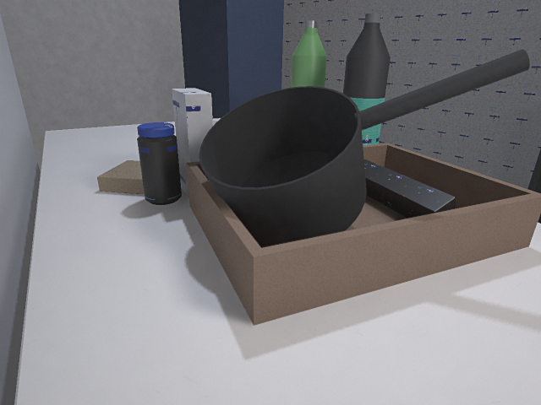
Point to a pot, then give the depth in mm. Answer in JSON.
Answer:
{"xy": [306, 143], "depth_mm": 550}

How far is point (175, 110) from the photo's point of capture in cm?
59.4

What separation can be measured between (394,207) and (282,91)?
25.8 cm

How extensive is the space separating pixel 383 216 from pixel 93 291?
0.414m

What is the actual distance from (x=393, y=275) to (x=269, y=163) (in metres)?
0.270

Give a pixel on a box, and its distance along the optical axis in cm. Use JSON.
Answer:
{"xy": [404, 192], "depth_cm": 52.7}

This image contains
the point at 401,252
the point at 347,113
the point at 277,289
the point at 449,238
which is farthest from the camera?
the point at 347,113

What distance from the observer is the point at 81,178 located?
0.699 m

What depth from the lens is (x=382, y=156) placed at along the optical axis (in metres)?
0.692

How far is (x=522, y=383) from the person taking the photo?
0.907 feet

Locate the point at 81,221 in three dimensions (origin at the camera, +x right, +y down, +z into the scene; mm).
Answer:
(-282, 28, 524)

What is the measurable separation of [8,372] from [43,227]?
19.2 cm

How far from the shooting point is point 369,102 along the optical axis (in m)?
0.714

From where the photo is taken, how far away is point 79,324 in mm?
328

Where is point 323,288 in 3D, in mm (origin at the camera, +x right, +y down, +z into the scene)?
(52, 85, 349)

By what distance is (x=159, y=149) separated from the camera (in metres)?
0.543

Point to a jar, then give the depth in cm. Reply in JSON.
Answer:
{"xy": [159, 163], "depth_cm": 55.1}

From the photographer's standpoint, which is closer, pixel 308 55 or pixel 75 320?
pixel 75 320

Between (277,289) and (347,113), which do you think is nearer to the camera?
(277,289)

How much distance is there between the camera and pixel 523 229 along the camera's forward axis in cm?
45.6
